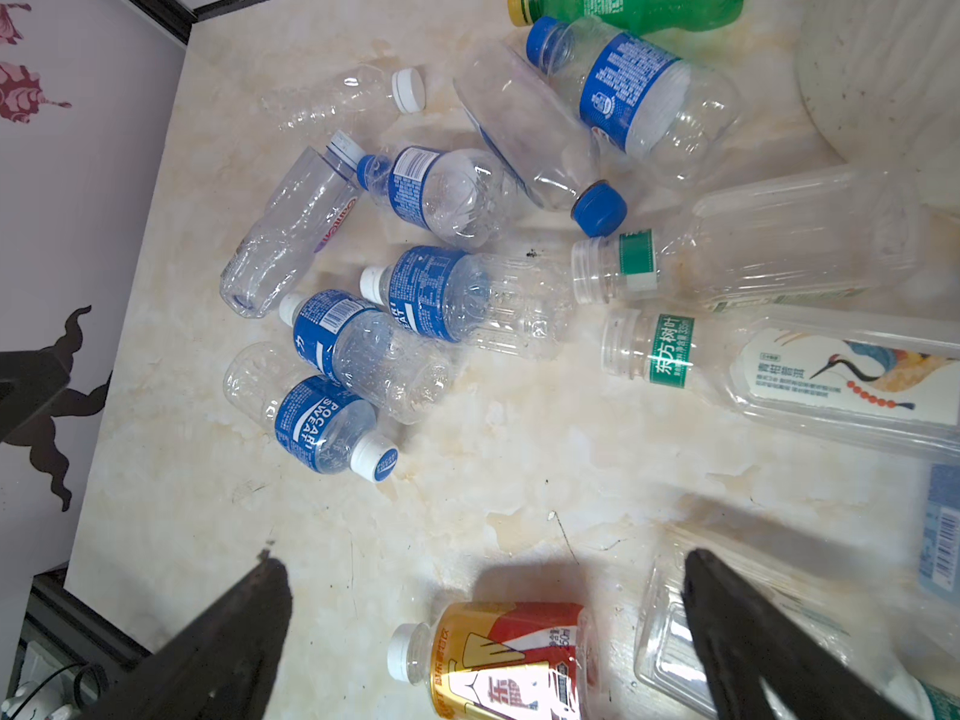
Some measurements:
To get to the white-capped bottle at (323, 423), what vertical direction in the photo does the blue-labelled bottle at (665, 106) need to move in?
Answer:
down
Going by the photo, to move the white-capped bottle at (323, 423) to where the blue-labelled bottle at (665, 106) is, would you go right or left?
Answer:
right
